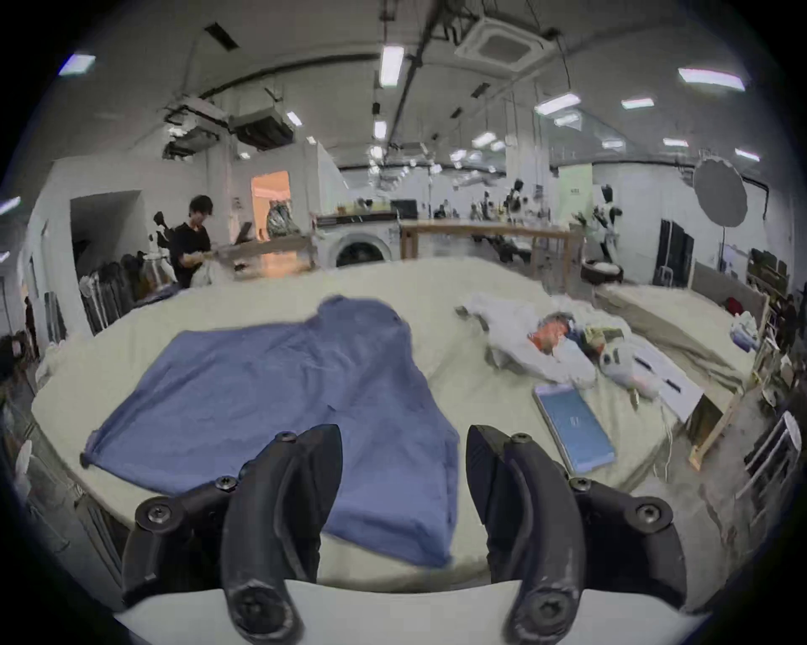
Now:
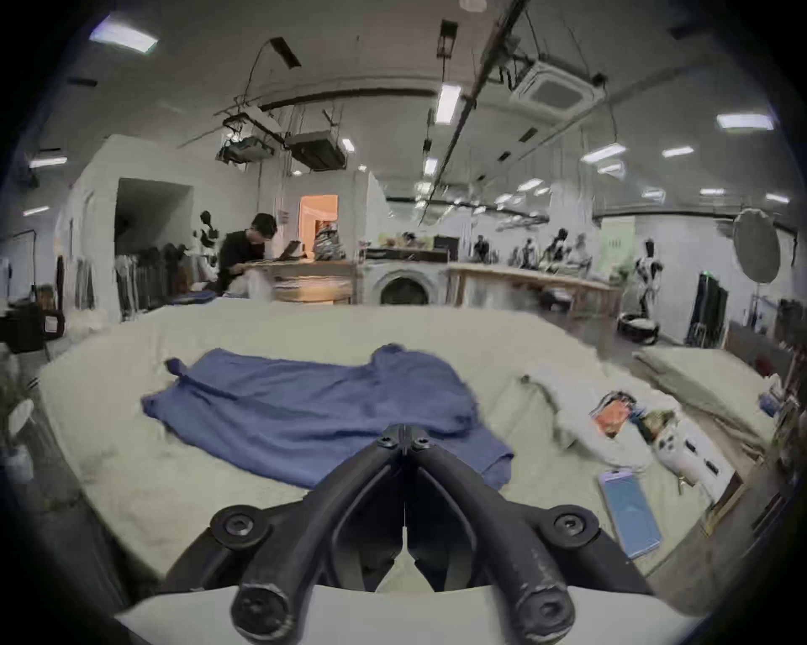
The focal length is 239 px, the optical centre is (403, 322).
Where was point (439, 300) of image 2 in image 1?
[393, 258]
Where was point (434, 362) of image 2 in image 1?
[373, 304]
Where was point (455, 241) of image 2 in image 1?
[413, 203]
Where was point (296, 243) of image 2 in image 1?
[249, 225]
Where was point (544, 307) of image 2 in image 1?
[505, 258]
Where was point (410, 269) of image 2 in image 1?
[361, 232]
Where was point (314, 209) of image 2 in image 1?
[265, 189]
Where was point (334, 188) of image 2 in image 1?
[284, 164]
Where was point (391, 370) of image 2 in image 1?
[333, 317]
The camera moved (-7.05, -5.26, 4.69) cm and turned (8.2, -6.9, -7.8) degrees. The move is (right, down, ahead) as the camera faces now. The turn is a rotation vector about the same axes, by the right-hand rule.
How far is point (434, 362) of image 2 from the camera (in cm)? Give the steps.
In image 1: (373, 304)
Lens distortion: small
With the camera's turn undone = (373, 304) rotated by (-8.2, 6.9, 7.8) degrees = (402, 336)
Disparity in x = 402 − 434 = -32 px
Pixels from centre = 402 − 403 = -1 px
Depth = (focal length × move right − pixels from centre × move ahead) ÷ disparity = (239 × (-7.05) − (-1) × 4.69) ÷ (-32) = (-1684.95 − (-4.69)) ÷ (-32) = -1680.26 ÷ (-32) = 52.5 cm
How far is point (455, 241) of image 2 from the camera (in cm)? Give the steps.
In image 1: (413, 203)
Lens distortion: too large to triangulate
Depth ≈ 797.4 cm
